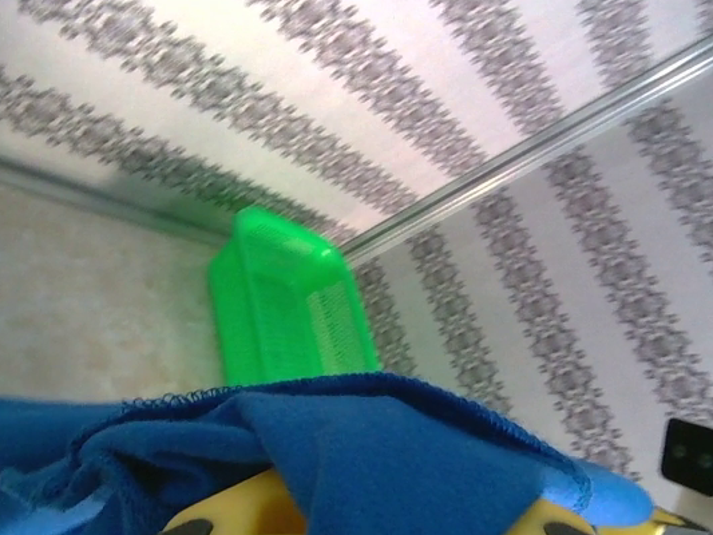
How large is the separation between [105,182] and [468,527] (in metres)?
0.689

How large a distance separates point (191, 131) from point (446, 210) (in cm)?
46.4

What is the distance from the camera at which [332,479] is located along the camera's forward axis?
2.78 inches

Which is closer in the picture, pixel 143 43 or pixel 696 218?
pixel 143 43

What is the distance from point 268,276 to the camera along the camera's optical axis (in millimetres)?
848

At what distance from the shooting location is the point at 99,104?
553 mm

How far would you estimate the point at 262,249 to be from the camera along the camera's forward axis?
0.798 m

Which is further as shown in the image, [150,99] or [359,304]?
[359,304]

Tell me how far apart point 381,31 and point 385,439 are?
569 millimetres

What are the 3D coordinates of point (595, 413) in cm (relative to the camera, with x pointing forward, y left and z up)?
(74.3, -34.6, -21.1)

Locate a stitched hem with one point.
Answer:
(462, 403)

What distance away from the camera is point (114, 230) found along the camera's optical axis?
642 mm

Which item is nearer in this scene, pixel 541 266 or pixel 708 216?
pixel 708 216

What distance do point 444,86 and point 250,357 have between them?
1.389ft

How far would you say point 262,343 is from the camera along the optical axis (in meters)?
0.620

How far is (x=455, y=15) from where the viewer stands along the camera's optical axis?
1.904 feet

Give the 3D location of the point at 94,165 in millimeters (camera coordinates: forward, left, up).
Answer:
(625, 308, 120)

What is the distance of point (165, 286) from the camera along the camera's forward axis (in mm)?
668
